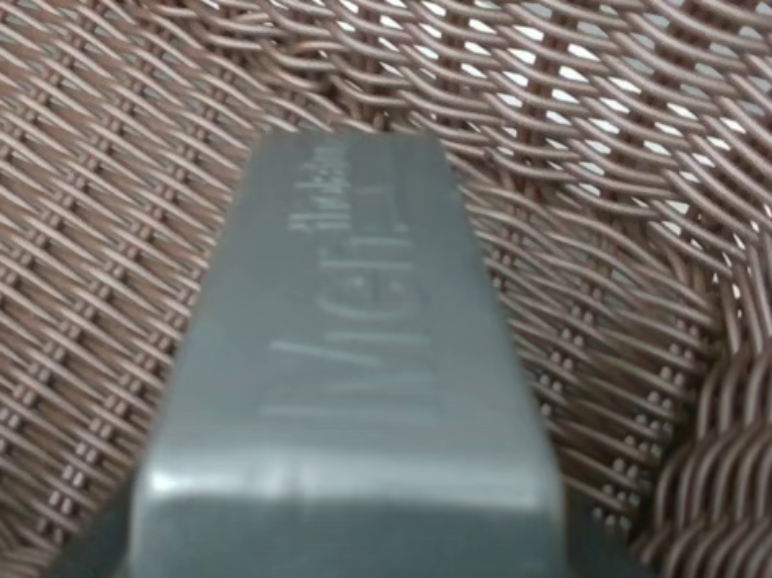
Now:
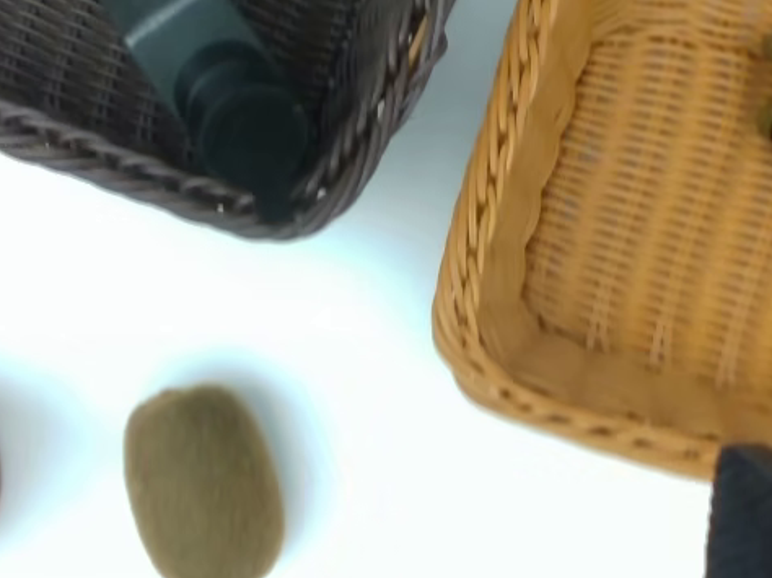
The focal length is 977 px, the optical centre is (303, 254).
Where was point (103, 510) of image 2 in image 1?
out of view
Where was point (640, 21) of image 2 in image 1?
out of view
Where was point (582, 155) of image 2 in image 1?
out of view
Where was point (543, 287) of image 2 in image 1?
out of view
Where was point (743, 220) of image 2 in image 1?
out of view
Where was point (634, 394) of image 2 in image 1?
out of view
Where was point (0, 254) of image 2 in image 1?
out of view
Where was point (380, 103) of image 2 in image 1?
out of view
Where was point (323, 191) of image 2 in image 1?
out of view
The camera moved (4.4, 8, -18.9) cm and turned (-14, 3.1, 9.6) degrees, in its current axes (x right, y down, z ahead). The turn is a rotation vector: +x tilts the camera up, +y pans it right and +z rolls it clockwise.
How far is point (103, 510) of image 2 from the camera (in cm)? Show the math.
In image 1: out of view, so can't triangulate
Depth by eye: about 38.9 cm
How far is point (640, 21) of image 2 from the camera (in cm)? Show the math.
In image 1: out of view, so can't triangulate
Depth by eye: about 37.6 cm
